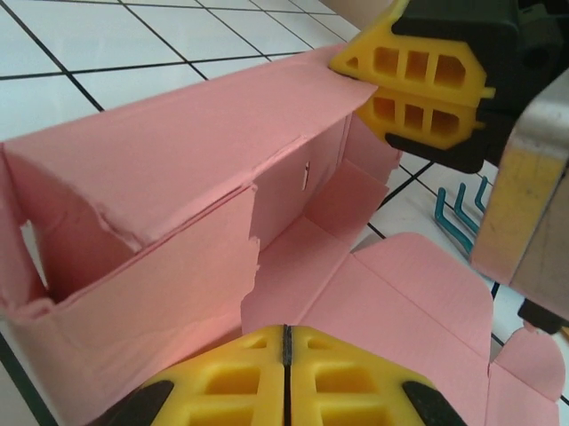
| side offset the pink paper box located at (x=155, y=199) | Left: 23 mm. |
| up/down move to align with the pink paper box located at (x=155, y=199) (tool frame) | Up: 49 mm. |
